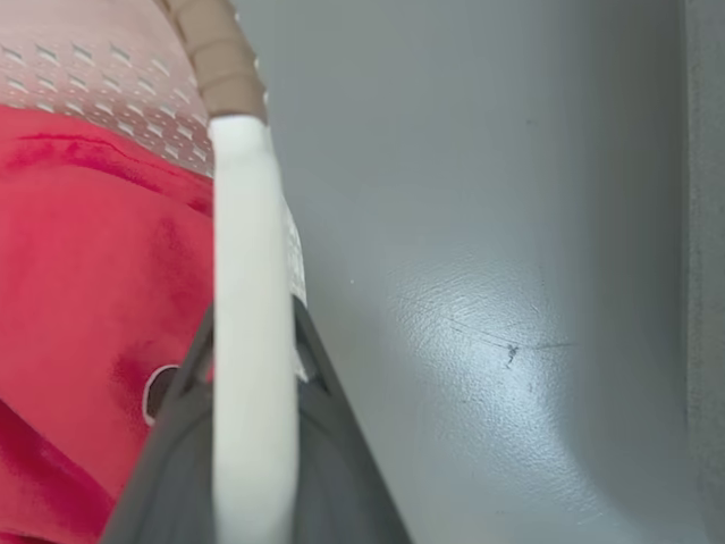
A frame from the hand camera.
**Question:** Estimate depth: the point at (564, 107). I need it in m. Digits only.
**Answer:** 0.389

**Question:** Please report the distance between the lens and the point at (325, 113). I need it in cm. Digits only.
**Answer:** 39.9

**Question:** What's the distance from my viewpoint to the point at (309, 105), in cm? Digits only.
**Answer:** 40.0

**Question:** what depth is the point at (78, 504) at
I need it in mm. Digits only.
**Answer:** 142

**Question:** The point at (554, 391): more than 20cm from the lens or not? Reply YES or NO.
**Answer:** YES

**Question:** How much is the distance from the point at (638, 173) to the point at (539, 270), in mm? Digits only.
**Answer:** 82

